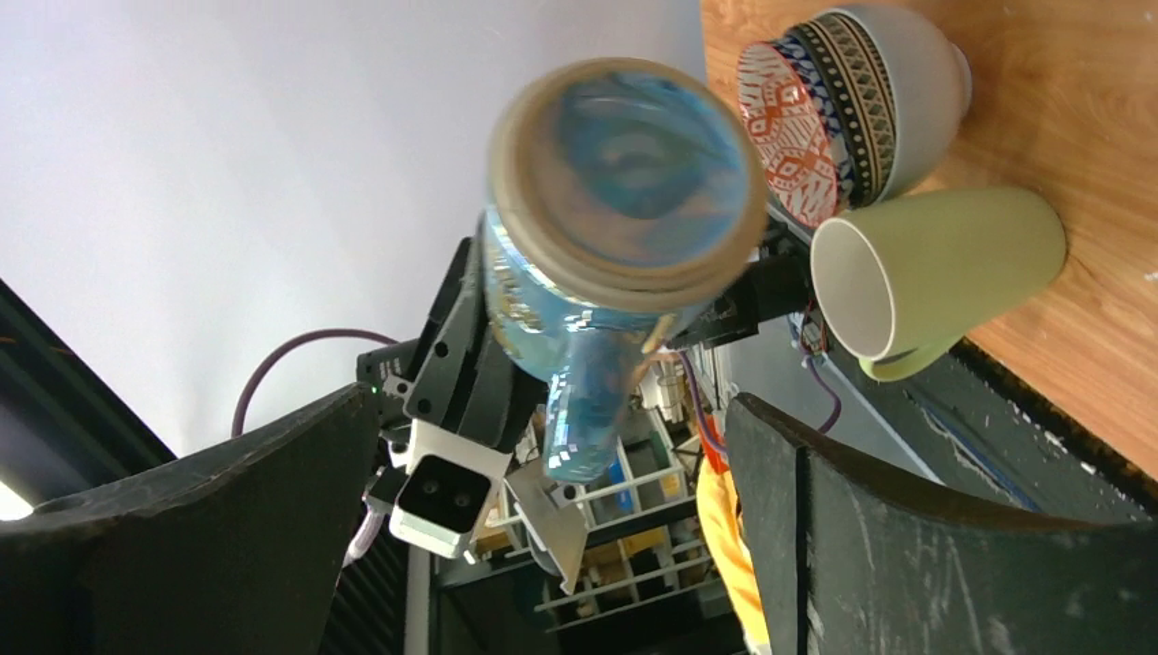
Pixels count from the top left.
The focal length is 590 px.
Input: Tell me the width of the mug near (930, 259) in the real world. (in m) Return JSON.
Output: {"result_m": 0.076}
Input: Judging by the image, how wide do you think the handle near (593, 382) is, in m? Return JSON.
Output: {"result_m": 0.022}
Input: Determine whether the handle near (593, 382) or the mug near (930, 259) is closer to the camera. Return JSON.
Output: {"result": "handle"}
Input: How far are the mug near (930, 259) and the handle near (593, 382) from each other, in m? Return JSON.
Output: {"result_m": 0.207}
